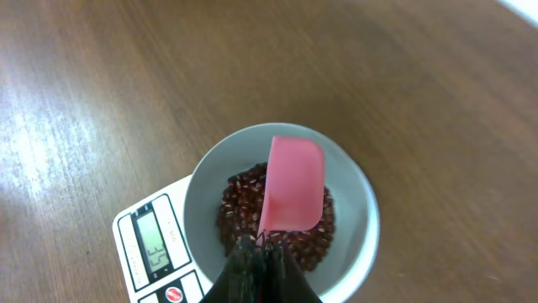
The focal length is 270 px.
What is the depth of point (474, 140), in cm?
27.3
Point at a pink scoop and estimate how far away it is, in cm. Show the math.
Pixel: (292, 209)
Endpoints: (289, 230), (302, 139)
Size in pixels = √((302 - 289)² + (230 - 139)²) = 92 px
Actual size ≈ 3.6 cm
Distance = focal length × actual size / size in pixels = 270 × 3.6 / 92 = 10.6 cm
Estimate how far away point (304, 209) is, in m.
0.103
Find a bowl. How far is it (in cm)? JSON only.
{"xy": [334, 280], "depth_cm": 16.0}
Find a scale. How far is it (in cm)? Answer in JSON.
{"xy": [165, 277], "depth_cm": 22.8}
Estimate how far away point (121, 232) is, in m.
0.248
